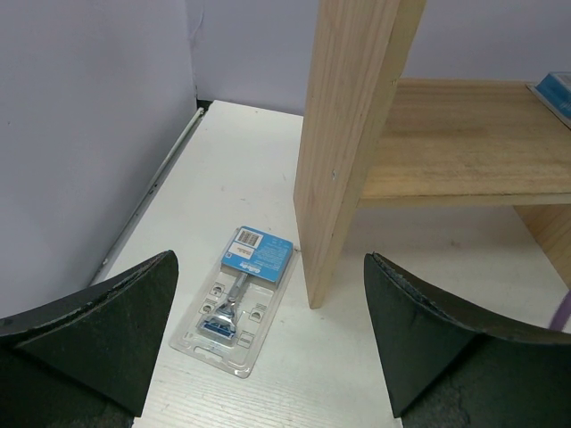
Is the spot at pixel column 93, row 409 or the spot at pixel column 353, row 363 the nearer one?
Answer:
spot at pixel column 93, row 409
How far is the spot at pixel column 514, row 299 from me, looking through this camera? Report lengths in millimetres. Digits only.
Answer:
488
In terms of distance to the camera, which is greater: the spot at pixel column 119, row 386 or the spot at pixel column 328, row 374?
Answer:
spot at pixel column 328, row 374
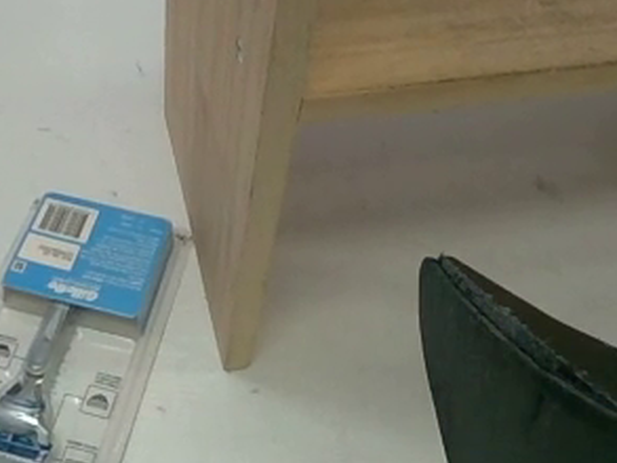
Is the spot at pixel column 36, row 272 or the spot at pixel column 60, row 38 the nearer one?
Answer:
spot at pixel column 36, row 272
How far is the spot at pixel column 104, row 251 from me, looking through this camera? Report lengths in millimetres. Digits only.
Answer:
479
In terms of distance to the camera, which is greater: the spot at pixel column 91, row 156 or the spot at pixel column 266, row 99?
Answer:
spot at pixel column 91, row 156
